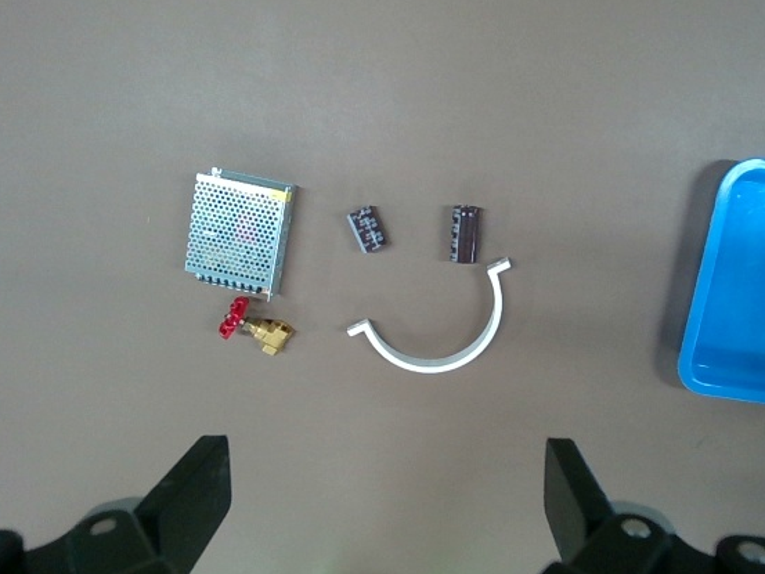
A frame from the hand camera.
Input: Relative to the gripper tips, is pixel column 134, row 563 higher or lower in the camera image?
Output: lower
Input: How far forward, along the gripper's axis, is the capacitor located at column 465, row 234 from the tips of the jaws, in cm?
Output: 42.6
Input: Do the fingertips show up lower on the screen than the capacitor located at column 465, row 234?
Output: yes
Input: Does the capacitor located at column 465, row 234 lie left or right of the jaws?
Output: right
